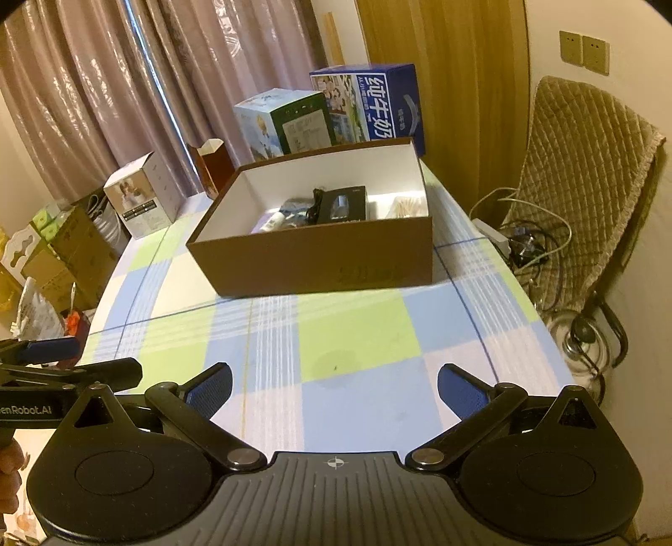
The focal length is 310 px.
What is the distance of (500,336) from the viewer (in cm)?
34.3

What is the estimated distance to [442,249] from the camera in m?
0.464

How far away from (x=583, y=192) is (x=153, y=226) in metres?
1.104

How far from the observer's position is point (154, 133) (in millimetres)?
1284

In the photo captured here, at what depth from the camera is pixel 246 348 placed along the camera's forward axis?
16.61 inches

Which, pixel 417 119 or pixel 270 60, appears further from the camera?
pixel 270 60

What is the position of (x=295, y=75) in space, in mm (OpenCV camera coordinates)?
(-195, -1058, 1277)

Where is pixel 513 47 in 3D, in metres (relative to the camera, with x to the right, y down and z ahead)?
(0.507, -0.694, 0.582)

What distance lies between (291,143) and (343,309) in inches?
14.63

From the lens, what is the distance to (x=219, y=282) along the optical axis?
46.8 centimetres

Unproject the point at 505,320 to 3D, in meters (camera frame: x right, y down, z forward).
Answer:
(0.215, 0.037, 0.354)

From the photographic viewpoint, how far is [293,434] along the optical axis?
0.321 meters

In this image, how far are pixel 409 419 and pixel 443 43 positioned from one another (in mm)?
840

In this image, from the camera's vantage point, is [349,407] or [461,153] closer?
[349,407]

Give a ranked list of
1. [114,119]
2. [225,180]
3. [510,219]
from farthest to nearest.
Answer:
[114,119], [510,219], [225,180]

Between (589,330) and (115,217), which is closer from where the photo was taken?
(589,330)

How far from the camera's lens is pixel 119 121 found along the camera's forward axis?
3.859ft

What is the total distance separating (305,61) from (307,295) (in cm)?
134.0

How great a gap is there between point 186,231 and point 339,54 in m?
0.782

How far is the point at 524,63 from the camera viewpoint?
61.5cm

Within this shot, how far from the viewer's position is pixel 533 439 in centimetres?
5.5

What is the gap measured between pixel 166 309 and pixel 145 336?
6.5 centimetres

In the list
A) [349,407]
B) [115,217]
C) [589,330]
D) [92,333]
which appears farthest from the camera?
[115,217]
